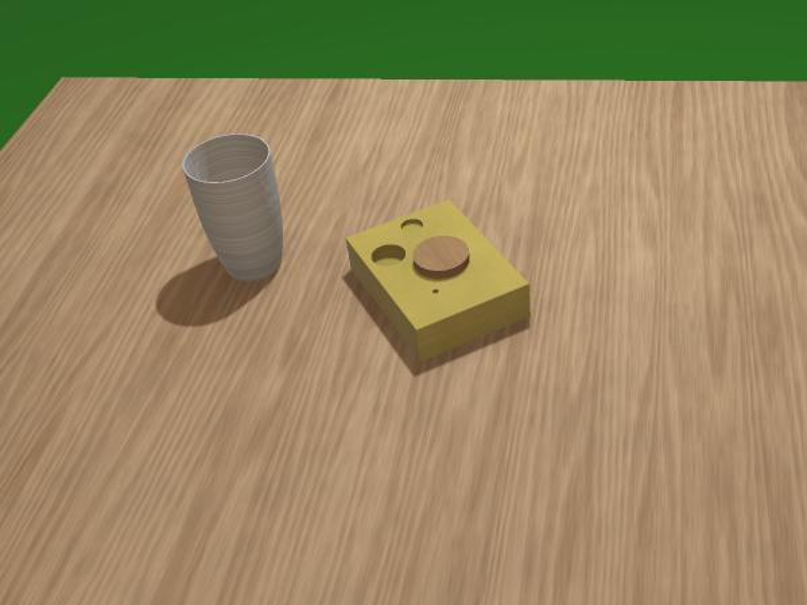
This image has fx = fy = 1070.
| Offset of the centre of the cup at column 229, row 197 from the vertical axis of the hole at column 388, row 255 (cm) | 14.0 cm |
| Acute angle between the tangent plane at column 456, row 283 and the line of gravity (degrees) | 89 degrees |
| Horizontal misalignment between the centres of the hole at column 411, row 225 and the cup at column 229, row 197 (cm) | 15.2 cm |
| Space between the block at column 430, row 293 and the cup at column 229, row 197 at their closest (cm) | 6.0 cm |
